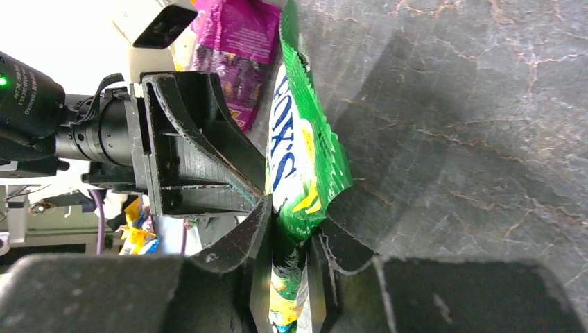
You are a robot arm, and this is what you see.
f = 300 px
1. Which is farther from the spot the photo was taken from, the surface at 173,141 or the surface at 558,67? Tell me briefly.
I think the surface at 173,141.
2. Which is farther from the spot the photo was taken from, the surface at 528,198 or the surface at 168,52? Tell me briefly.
I think the surface at 168,52.
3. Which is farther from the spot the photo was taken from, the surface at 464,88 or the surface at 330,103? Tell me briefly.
I think the surface at 330,103.
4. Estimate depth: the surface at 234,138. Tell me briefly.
About 24.5 centimeters from the camera.
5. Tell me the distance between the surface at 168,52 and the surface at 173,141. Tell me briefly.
I get 8.5 centimeters.
